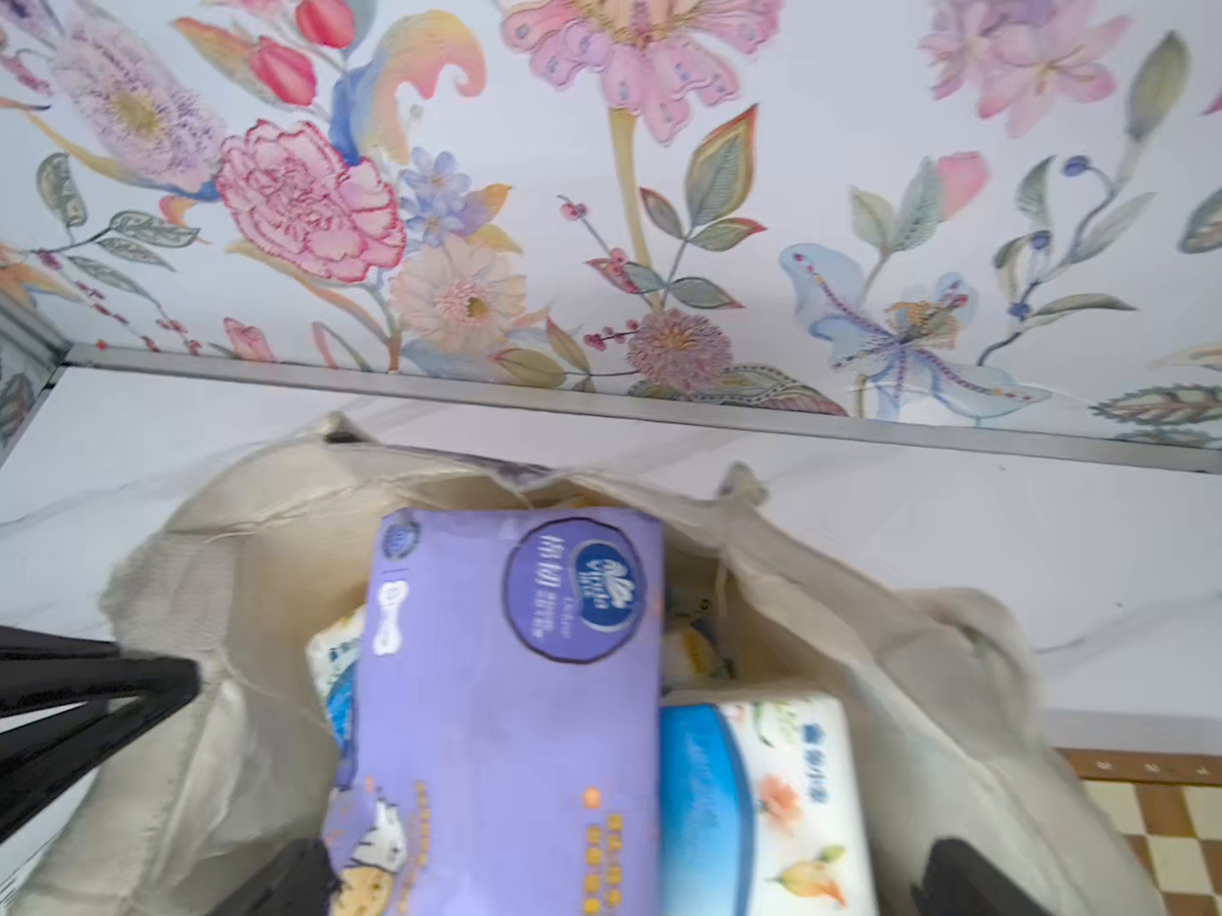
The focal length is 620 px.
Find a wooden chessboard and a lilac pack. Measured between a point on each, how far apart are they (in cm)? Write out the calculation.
Wooden chessboard: at (1192, 809), depth ~ 34.8 cm
Lilac pack: at (488, 832), depth ~ 16.9 cm
Gap in the image plane ~ 36.5 cm
Depth gap = 34.8 - 16.9 = 17.9 cm
Straight-line distance = sqrt(gap in the image plane**2 + depth gap**2) = sqrt(36.5**2 + 17.9**2) = 40.7 cm
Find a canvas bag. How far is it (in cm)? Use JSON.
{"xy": [250, 571], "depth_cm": 21.8}
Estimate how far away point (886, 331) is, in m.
0.473
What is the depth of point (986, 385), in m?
0.495
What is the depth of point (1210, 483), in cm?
45.4
